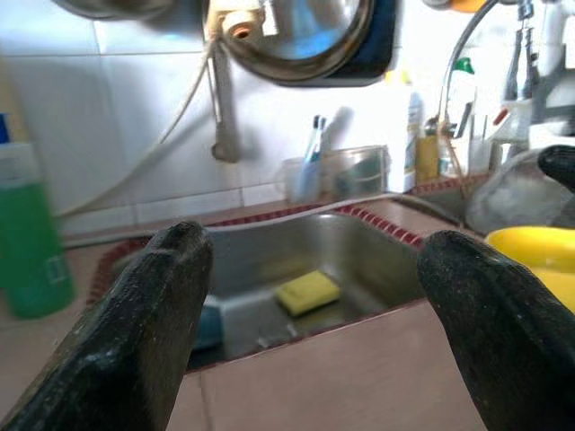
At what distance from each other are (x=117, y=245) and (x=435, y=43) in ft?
2.376

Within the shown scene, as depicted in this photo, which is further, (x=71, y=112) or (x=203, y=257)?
(x=71, y=112)

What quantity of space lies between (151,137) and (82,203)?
0.502 ft

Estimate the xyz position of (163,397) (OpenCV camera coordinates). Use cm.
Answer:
(-2.5, 3.6, 7.0)

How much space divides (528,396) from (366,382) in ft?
0.705

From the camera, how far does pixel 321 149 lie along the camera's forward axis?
2.359ft

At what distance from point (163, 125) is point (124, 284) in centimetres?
58.5

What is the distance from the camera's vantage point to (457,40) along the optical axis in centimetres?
76.4

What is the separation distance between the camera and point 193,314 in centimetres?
8.8

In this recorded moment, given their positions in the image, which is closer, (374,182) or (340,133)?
(374,182)

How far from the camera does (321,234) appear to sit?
656 millimetres

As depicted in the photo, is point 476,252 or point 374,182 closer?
point 476,252

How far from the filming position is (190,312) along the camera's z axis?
0.085m

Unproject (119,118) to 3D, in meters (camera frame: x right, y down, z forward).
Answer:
(-0.272, -0.152, 0.575)

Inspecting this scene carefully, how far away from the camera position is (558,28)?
79.8 centimetres

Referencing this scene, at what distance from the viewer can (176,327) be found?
0.075 m

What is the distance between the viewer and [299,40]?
0.575 m

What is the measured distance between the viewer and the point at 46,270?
1.180ft

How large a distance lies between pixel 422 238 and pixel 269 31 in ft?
1.100

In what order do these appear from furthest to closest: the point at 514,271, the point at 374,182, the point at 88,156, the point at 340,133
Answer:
the point at 340,133, the point at 374,182, the point at 88,156, the point at 514,271

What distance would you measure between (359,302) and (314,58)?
0.411 meters

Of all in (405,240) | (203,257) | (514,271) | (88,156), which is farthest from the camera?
(88,156)

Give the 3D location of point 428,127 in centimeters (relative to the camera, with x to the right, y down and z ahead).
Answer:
(30.5, -19.1, 79.9)
